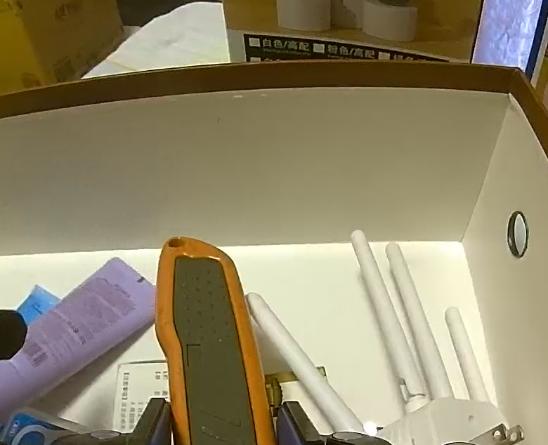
Tell me how far it is between the surface at (468,57) and the surface at (460,90). No need to be exact.
around 6 cm

Tell me how far into the scene the surface at (56,104) sits, measured from the camera. No need to be exact.
around 21 cm

What's the depth to the surface at (242,13)? No need to be exact.
around 26 cm

Given the surface at (364,170) and the surface at (454,238), return the one closer to the camera.
the surface at (364,170)

Looking at this photo, is the surface at (460,90) farther from the camera than the surface at (468,57)? Return a boolean.
false

